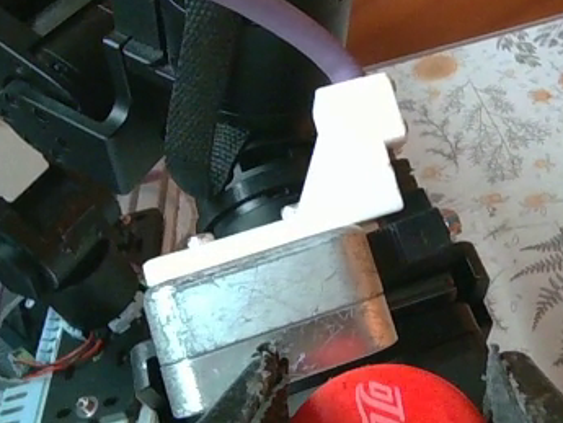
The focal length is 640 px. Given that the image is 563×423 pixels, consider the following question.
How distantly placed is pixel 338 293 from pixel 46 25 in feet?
0.56

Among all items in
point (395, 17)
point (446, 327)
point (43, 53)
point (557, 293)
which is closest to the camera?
point (446, 327)

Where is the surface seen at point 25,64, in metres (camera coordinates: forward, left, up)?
(0.227, 0.086, 0.050)

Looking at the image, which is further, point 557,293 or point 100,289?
point 100,289

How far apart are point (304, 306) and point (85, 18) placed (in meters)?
0.17

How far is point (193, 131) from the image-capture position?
0.20m

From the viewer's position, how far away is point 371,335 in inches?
4.41

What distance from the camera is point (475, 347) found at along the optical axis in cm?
16.4

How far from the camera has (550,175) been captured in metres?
0.49

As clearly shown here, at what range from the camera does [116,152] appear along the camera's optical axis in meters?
0.23

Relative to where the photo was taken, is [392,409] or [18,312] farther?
[18,312]

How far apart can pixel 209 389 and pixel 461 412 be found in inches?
1.79

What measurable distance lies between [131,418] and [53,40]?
0.31 metres

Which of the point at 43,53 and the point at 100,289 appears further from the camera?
the point at 100,289

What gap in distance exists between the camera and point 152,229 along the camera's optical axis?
581mm

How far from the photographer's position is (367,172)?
12.5 centimetres

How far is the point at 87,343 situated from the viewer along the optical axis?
502 millimetres

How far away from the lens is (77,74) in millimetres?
228

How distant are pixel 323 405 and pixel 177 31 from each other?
0.13 m

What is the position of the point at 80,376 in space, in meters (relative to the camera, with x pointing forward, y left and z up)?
(0.493, 0.144, -0.119)

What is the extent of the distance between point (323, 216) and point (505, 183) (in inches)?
16.46

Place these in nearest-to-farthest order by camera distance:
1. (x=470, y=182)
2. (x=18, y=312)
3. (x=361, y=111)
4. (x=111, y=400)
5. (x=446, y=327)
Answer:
(x=361, y=111)
(x=446, y=327)
(x=111, y=400)
(x=470, y=182)
(x=18, y=312)

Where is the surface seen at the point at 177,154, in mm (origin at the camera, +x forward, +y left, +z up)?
(203, 32, 18)
